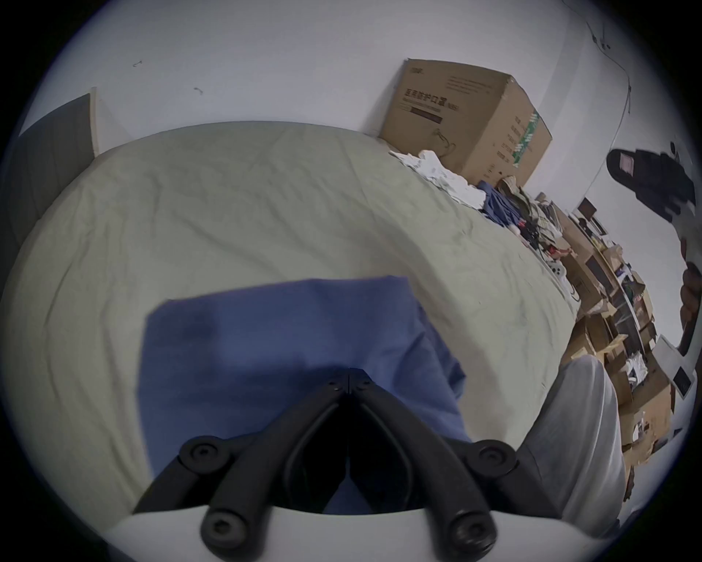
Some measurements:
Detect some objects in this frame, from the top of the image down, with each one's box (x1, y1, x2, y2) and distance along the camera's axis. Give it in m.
- white cloth: [390, 150, 486, 210]; 0.612 m
- dark blue garment: [477, 180, 522, 226]; 0.584 m

